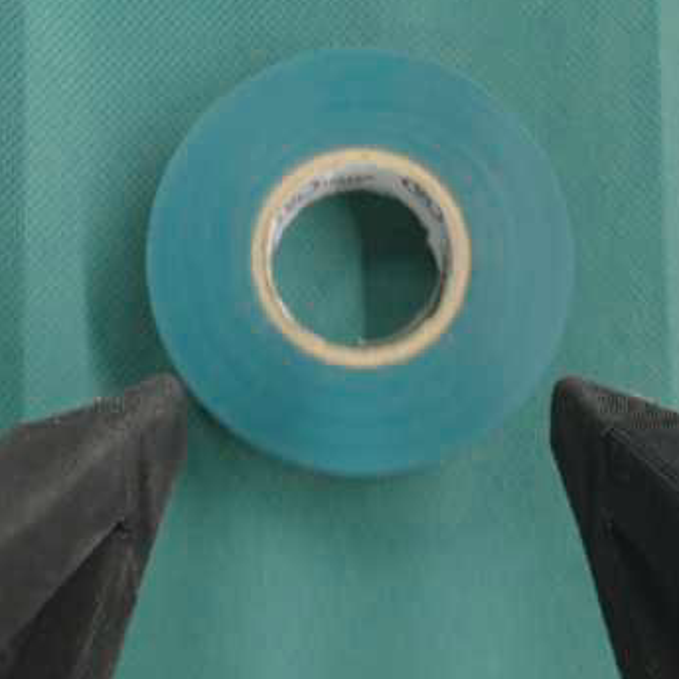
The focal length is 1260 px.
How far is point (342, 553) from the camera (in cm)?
22.2
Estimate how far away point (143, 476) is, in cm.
15.0
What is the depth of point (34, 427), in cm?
13.6
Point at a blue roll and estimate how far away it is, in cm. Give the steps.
Position in the image: (326, 123)
Edge pixels: (152, 211), (566, 314)
Apparent size = √((566 − 152)² + (314 − 211)²) = 427 px
Physical size ≈ 7.2 cm
Distance from the camera = focal length × physical size / apparent size = 1260 × 7.2 / 427 = 21.2 cm
